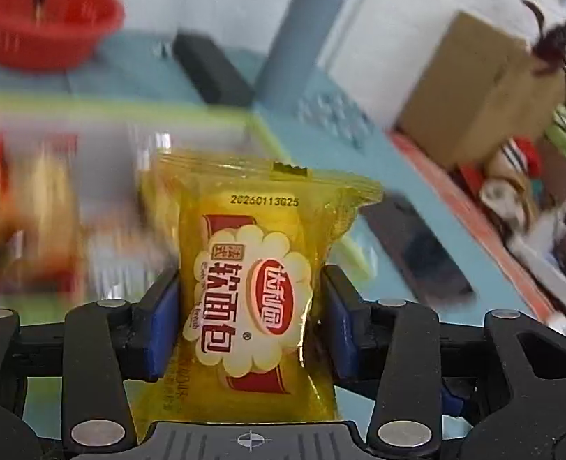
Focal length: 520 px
Tell me how far into the scene the yellow soft-bread packet at (249, 281) sits, measured from the camera. [millimetres] Just the number.
126
Which object lies further away from the lens, the grey cylinder at (305, 23) or the spot at pixel (514, 279)?
spot at pixel (514, 279)
What is the depth value of the spot at pixel (199, 276)? [millimetres] Just the number.
126
what is the distance from camera to the spot at pixel (313, 14) minus the distance to the spot at pixel (370, 357)
[millimetres] Just the number.
452
